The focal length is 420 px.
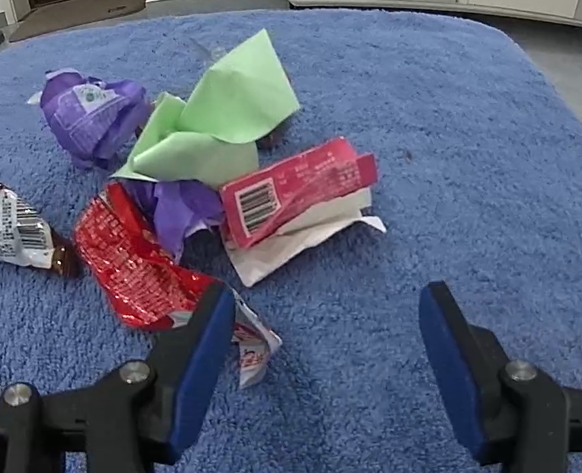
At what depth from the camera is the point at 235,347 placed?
0.523ft

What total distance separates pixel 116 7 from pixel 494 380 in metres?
2.13

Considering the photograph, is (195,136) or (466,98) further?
(466,98)

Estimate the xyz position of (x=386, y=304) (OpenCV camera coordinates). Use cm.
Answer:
(3.9, 2.9, 17.0)

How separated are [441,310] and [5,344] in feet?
0.60

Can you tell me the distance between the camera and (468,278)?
175 mm

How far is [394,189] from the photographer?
21.1 cm

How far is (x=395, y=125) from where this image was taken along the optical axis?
0.810ft

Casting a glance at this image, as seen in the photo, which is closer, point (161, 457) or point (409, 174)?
point (161, 457)

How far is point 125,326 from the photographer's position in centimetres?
16.6

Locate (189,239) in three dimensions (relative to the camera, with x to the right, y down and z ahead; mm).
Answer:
(-48, 2, 194)

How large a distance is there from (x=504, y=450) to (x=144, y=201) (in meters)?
0.16

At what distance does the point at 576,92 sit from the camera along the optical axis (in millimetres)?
1153

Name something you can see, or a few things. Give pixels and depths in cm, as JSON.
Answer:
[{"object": "blue-covered bench", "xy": [468, 200], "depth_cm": 20.5}]

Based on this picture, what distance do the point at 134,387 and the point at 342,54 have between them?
0.30 metres

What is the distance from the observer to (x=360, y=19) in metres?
0.35

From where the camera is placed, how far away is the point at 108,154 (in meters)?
0.17
